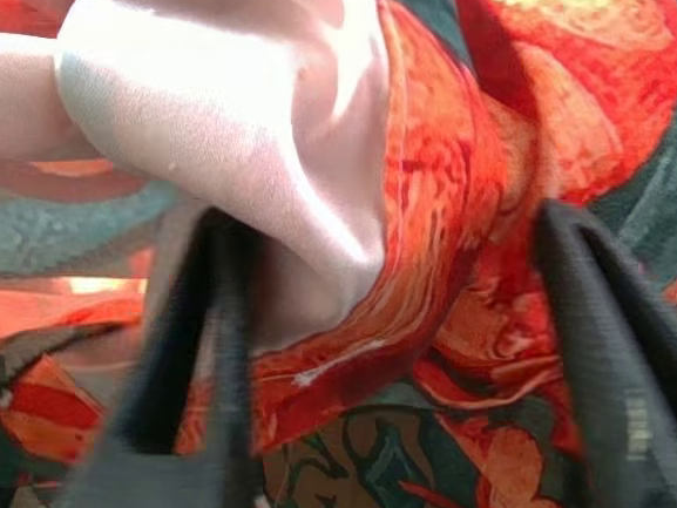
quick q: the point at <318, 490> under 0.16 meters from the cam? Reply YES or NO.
NO.
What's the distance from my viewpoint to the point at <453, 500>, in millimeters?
Around 317 millimeters.
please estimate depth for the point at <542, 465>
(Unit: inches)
Around 10.9 inches.
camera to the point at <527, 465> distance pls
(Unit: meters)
Around 0.277 meters.
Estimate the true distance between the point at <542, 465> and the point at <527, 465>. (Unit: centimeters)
Around 0.5 centimeters.
